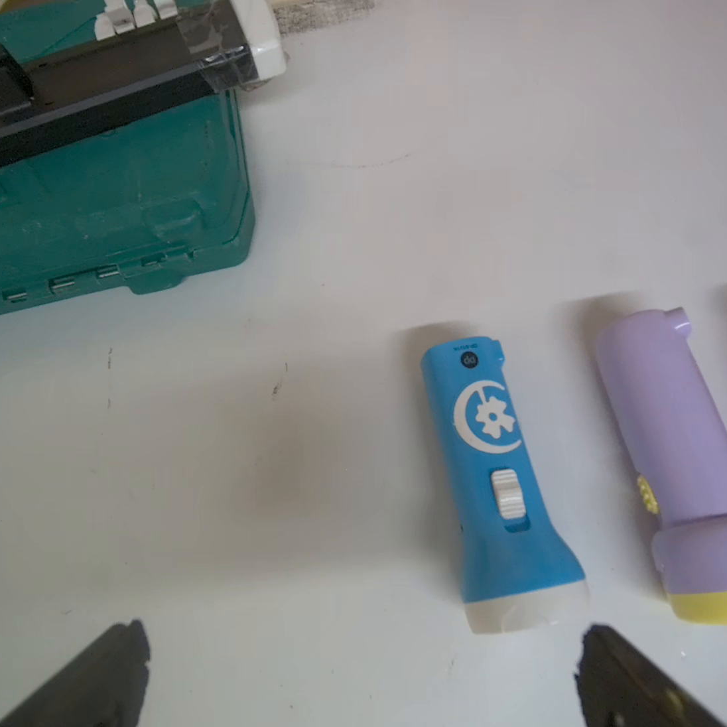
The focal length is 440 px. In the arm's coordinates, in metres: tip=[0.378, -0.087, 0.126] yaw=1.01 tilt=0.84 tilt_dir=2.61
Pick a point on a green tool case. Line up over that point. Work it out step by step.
Green tool case: at (126, 208)
Spot straight below the gripper: (371, 614)
Error right in the picture ~ -0.114 m
Error up in the picture ~ 0.167 m
Picture right, in the arm's axes = (cos(yaw), sin(yaw)) = (cos(1.01), sin(1.01)) = (0.532, 0.847)
Picture up, in the arm's axes = (-sin(yaw), cos(yaw)) = (-0.847, 0.532)
Move = error right * picture right + error up * picture up = -0.114 * (0.532, 0.847) + 0.167 * (-0.847, 0.532) = (-0.202, -0.008) m
Goal = tip + move = (0.378, -0.087) + (-0.202, -0.008) = (0.176, -0.095) m
Distance to move = sqrt((-0.202)**2 + (-0.008)**2) = 0.202 m
Already lined up (within 0.02 m)? 0.202 >= 0.02, so no
